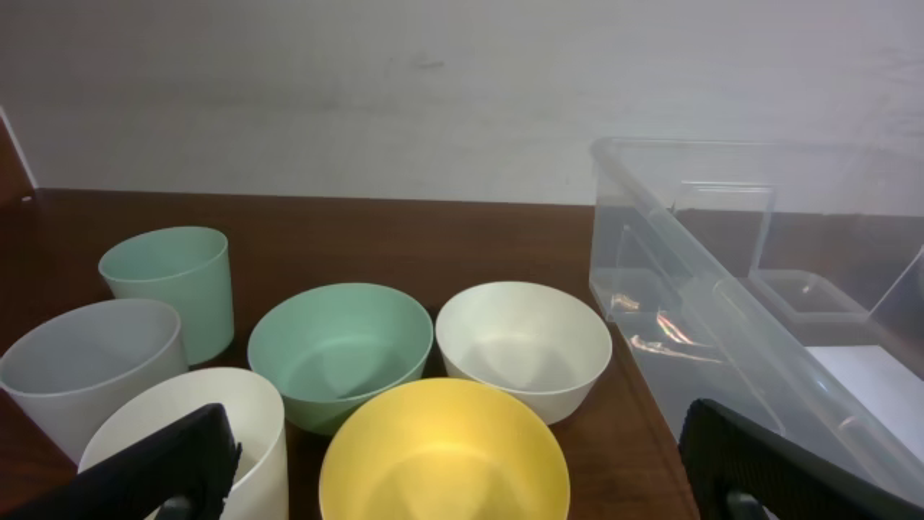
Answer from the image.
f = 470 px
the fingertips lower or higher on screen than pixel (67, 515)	higher
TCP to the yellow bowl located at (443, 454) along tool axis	13.2 centimeters
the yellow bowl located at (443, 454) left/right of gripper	left
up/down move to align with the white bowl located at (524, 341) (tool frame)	15.2 centimeters down
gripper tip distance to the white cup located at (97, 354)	27.9 centimeters
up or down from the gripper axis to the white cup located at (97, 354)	down
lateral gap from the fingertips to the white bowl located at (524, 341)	5.0 centimeters to the right
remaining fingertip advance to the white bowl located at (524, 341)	24.1 centimeters
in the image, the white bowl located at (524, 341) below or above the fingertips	above
